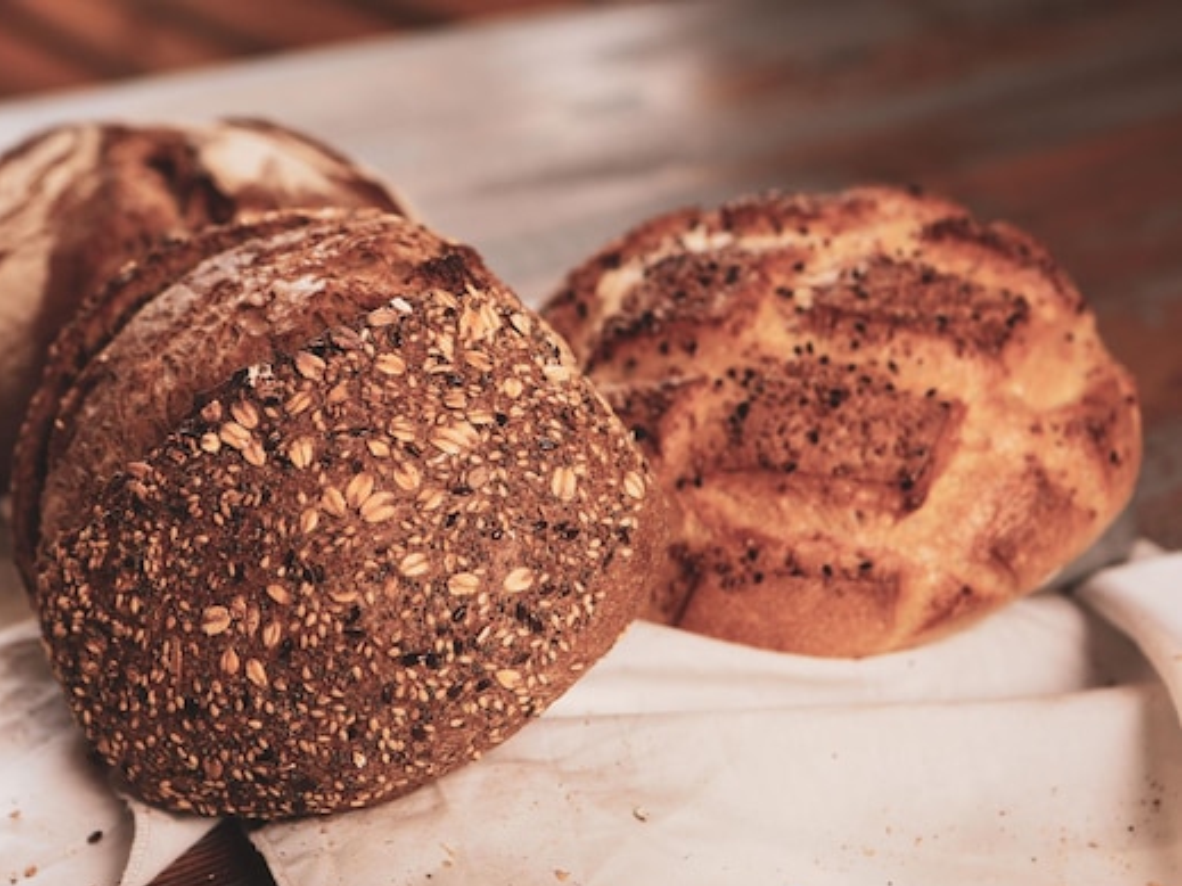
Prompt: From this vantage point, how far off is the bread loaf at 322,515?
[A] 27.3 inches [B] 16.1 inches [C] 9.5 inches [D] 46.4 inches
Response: A

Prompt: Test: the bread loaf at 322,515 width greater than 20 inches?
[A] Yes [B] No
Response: B

